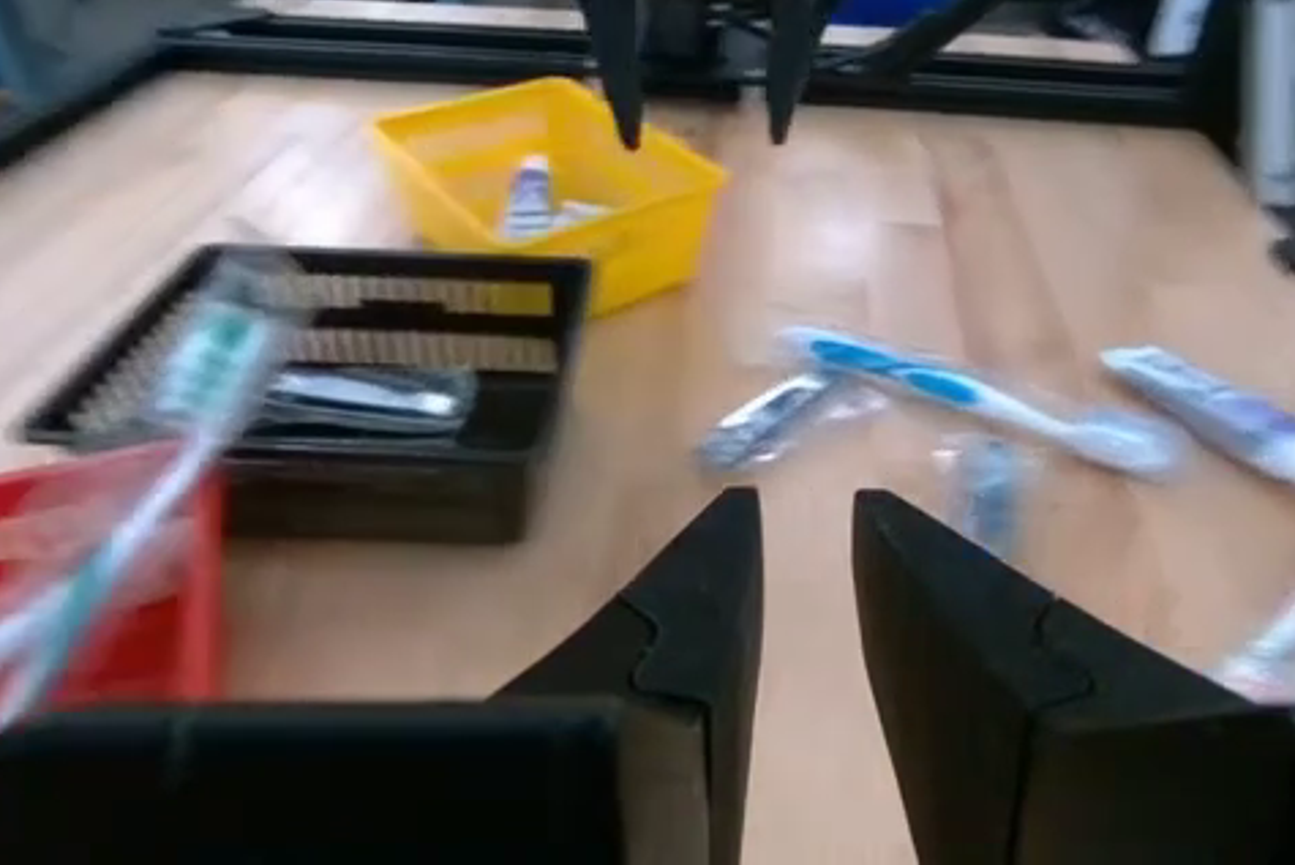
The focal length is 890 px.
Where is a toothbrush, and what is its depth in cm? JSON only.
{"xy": [1119, 440], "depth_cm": 32.8}
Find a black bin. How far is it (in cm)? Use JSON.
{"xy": [440, 309], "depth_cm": 34.2}
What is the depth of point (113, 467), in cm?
22.6
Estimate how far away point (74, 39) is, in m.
2.83
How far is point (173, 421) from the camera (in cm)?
23.0
